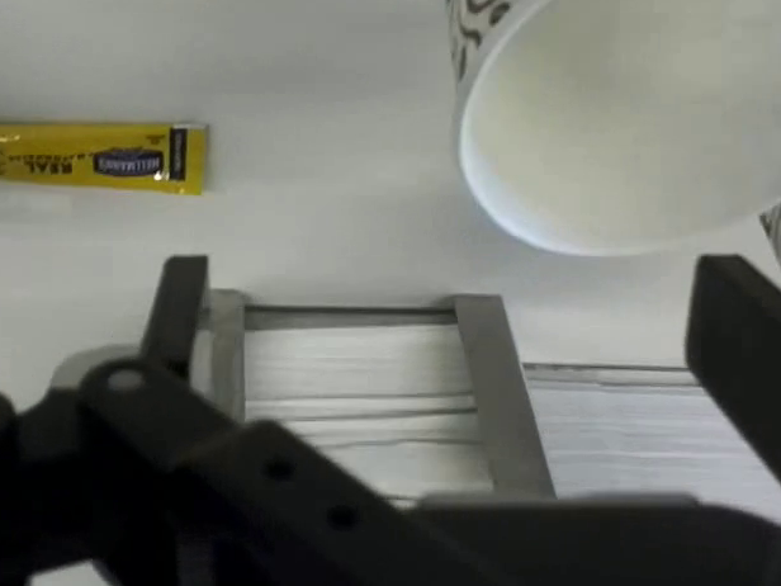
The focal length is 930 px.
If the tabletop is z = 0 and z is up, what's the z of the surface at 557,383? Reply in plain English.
Measured up from the tabletop, the surface at 557,383 is at 0 mm.

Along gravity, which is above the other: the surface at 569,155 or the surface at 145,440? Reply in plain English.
The one that's higher is the surface at 145,440.

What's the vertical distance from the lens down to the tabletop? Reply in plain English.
The lens's height over the tabletop is 266 mm.

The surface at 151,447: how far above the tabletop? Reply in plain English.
Measured up from the tabletop, the surface at 151,447 is at 211 mm.

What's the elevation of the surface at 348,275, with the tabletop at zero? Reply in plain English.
Relative to the tabletop, the height of the surface at 348,275 is 0 mm.

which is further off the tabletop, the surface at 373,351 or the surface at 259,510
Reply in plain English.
Of the surface at 373,351 and the surface at 259,510, the surface at 259,510 is higher.

